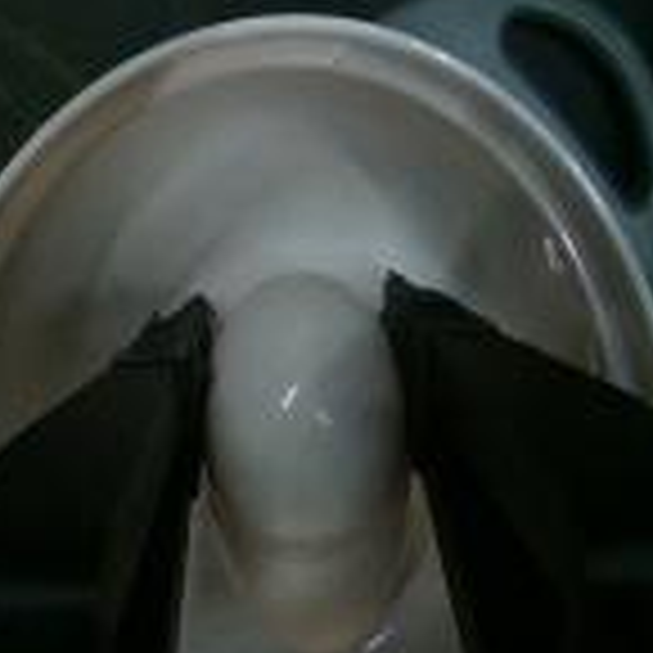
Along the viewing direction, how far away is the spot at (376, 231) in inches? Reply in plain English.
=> Roughly 5.6 in.
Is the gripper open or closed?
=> The gripper is partly open, with its fingers on either side of an object.
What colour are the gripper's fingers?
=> The gripper's fingers are black.
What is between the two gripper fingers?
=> A smooth, egg-shaped white object
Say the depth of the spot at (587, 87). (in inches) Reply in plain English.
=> The camera is 5.7 in from the spot at (587, 87).
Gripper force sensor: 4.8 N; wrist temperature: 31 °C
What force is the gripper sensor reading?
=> 4.8 N
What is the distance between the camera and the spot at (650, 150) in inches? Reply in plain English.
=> The spot at (650, 150) sits about 5.8 in away.
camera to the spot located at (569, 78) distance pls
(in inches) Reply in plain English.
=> Estimated at 5.7 in.
